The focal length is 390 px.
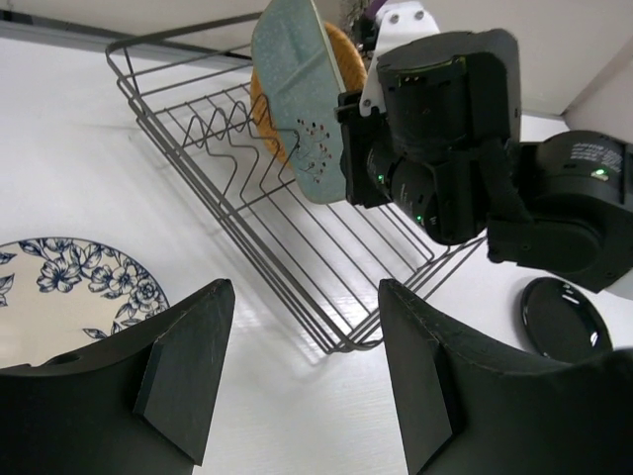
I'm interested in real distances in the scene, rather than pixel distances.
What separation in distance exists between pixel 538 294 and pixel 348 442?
348mm

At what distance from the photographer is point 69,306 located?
356 millimetres

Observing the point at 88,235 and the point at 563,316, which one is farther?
the point at 563,316

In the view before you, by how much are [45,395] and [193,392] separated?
58mm

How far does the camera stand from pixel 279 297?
0.43 metres

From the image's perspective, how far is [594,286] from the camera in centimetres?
21.6

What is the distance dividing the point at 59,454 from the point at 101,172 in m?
0.45

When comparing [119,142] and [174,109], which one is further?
[174,109]

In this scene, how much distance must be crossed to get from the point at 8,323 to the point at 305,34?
37.7 centimetres

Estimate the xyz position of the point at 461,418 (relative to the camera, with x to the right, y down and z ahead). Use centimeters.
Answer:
(2.4, 2.9, 6.5)

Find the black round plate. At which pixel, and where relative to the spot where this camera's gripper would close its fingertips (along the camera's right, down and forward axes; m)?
(566, 318), offset (0.356, 0.090, 0.394)

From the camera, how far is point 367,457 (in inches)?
14.79

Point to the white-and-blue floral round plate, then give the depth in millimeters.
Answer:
[70, 297], 359 millimeters

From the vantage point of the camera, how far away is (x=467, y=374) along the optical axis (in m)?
0.06

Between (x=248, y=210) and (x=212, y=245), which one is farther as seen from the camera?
(x=248, y=210)

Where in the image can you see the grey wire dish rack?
(259, 249)

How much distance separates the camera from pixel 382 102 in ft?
0.94

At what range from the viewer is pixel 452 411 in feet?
0.23

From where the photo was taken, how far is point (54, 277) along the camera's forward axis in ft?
1.19

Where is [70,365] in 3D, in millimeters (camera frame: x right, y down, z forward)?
(-44, 21, 67)
